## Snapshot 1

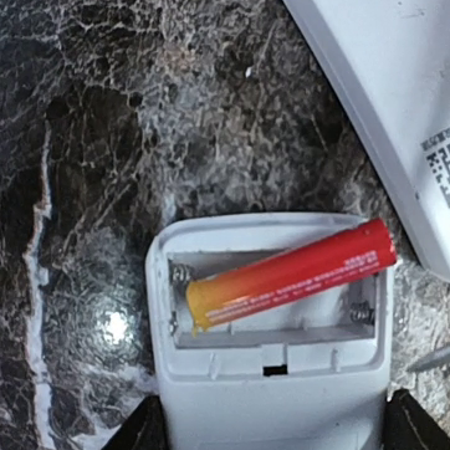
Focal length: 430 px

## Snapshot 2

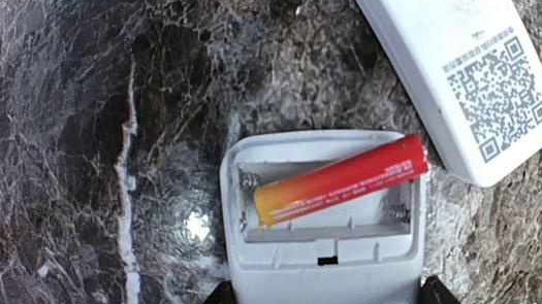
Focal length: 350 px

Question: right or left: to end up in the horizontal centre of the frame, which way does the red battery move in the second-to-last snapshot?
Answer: left

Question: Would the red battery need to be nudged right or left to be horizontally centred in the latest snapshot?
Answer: left

